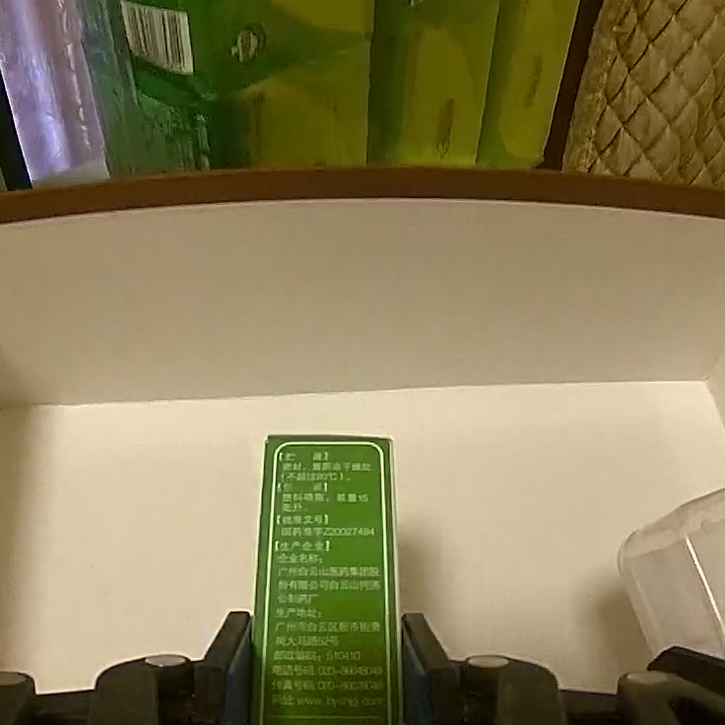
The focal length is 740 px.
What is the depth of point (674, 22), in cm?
41.2
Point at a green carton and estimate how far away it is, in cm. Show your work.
Pixel: (330, 606)
Opposite edges: (252, 632), (397, 632)
Span in the image = 397 - 252 = 145 px
Actual span ≈ 2.8 cm
Depth = focal length × actual span / span in the image = 740 × 2.8 / 145 = 14.3 cm
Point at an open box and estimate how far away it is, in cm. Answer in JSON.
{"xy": [348, 207], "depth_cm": 22.9}
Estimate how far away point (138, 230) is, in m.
0.229
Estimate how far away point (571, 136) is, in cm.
45.4
